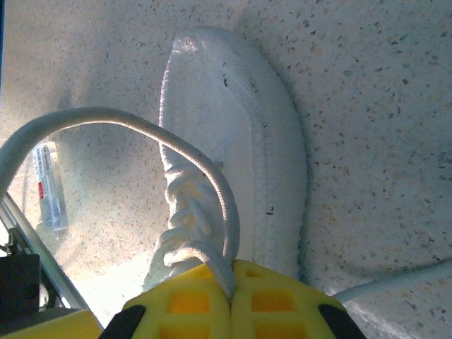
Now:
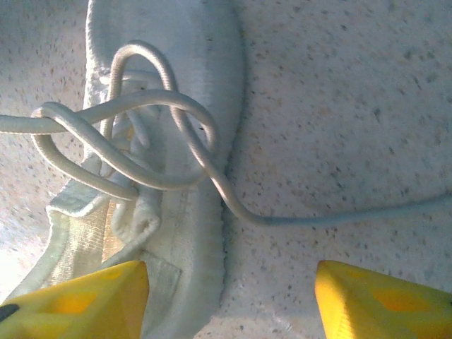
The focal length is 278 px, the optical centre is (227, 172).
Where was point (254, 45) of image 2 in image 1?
[310, 116]
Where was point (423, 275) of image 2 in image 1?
out of view
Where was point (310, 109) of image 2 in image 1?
[383, 175]
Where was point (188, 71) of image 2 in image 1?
[249, 160]
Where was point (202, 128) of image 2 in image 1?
[269, 213]
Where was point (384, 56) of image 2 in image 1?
out of view
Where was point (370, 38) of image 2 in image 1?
[442, 89]
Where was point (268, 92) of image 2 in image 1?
[333, 161]
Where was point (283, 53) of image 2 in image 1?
[342, 119]
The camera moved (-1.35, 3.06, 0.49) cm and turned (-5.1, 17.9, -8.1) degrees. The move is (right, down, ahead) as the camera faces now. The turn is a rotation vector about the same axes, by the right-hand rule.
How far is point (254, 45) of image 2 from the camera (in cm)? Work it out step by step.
In image 1: (310, 116)
Lens distortion: small
Without the rotation = (310, 116) rotated by (5.1, -17.9, 8.1) degrees = (230, 99)
Disparity in y = 99 - 45 = 54 px
Pixels from centre = 99 - 172 = -73 px
Depth = (focal length · move down - pixels from centre · move ahead) / disparity = (278 · 3.06 - (-73) · 0.49) / 54 = (850.68 - (-35.77)) / 54 = 886.45 / 54 = 16.4 cm
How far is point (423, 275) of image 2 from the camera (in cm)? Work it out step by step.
In image 1: out of view, so can't triangulate
Estimated depth ≈ 13.6 cm
